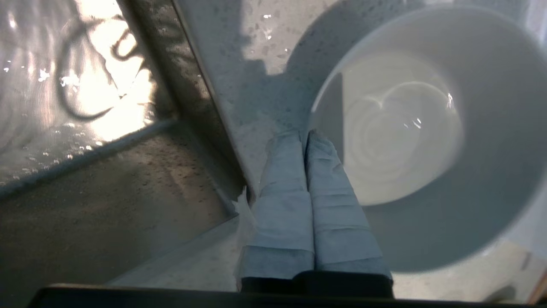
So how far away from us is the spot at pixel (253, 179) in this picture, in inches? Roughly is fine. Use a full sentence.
The camera is separated from the spot at pixel (253, 179) by 7 in.

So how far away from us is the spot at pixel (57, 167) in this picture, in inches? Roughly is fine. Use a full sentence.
The camera is separated from the spot at pixel (57, 167) by 12 in.

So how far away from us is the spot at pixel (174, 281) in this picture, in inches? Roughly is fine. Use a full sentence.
The camera is separated from the spot at pixel (174, 281) by 7 in.

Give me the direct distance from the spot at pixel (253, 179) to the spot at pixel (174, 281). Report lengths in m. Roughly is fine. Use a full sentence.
The direct distance between the spot at pixel (253, 179) and the spot at pixel (174, 281) works out to 0.08 m.

